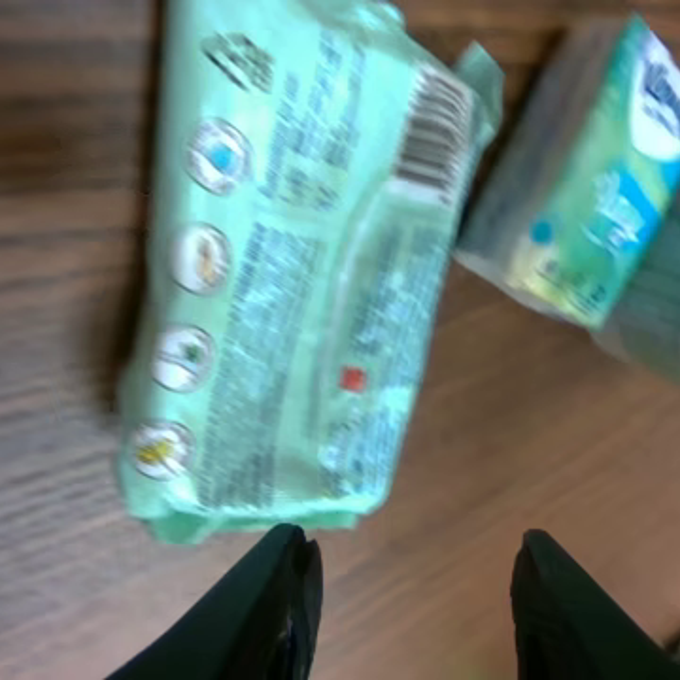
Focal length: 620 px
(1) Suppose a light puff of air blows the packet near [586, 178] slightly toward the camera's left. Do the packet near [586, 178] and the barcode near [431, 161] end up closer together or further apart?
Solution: closer together
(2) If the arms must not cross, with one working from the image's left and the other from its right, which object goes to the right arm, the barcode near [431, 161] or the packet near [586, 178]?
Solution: the packet
